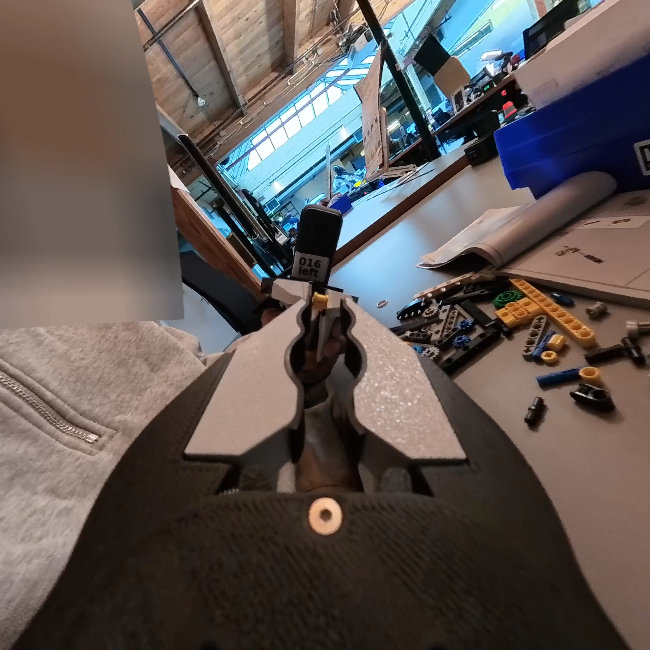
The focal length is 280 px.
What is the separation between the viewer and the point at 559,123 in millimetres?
253

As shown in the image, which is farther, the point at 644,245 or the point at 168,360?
the point at 168,360

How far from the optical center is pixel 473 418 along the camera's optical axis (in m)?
0.07

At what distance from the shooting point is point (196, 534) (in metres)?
0.05

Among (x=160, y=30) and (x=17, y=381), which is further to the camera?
(x=160, y=30)

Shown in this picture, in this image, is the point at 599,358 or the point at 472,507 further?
the point at 599,358

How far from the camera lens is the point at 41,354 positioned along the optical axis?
201mm

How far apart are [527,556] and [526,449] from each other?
4.53 inches

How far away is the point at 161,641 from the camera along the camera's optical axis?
0.04 metres

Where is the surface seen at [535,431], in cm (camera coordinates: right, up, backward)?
(10.9, -5.5, -14.3)

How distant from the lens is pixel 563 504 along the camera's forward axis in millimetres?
115

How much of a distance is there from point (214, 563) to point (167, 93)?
570.3 centimetres

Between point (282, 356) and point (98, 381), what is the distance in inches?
8.34

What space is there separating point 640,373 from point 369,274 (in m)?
0.43

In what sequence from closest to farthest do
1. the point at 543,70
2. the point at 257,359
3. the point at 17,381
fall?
1. the point at 257,359
2. the point at 17,381
3. the point at 543,70

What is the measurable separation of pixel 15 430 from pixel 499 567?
0.771ft

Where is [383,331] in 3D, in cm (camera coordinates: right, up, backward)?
(2.2, -0.3, -10.6)

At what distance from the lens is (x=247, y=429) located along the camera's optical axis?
69 mm

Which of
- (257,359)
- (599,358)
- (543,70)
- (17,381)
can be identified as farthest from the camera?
(543,70)

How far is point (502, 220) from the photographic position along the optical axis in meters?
0.35

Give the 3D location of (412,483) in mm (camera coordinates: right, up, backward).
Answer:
(20, -36, -63)

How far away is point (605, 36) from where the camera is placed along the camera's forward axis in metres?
0.19

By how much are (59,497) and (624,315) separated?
0.34 m
